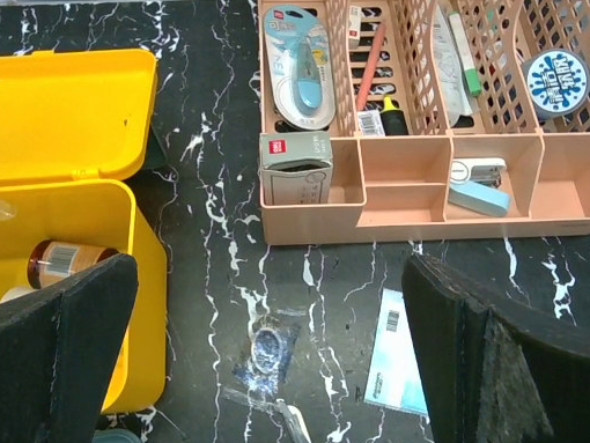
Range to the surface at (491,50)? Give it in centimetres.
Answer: 47.3 centimetres
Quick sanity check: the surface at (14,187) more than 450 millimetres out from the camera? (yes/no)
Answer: No
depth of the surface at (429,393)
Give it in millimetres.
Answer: 124 millimetres
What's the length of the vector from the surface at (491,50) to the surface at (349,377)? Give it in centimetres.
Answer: 36.2 centimetres
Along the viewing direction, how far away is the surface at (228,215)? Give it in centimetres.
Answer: 45.0 centimetres
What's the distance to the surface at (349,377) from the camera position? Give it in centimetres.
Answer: 39.5 centimetres
